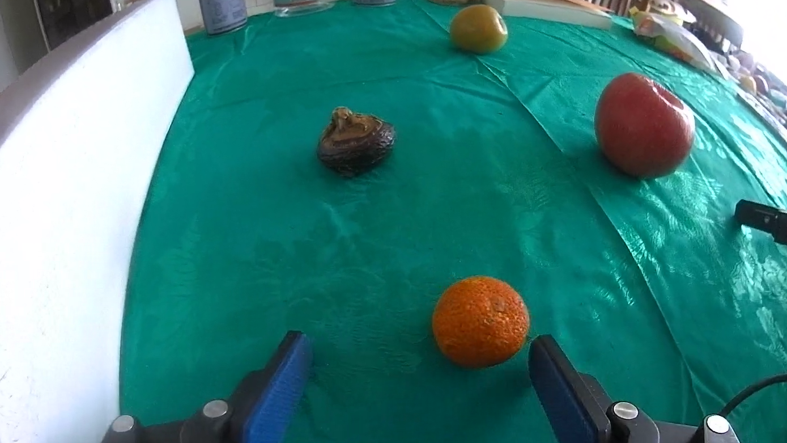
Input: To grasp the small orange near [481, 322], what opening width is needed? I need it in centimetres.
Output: 3.2
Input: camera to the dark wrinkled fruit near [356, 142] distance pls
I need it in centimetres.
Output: 15.9
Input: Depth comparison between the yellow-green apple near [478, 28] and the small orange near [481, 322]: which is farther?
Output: yellow-green apple
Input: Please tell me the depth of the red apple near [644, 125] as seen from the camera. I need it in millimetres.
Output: 156
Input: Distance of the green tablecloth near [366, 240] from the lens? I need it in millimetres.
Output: 151
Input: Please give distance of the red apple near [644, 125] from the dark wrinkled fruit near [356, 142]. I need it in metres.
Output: 0.156
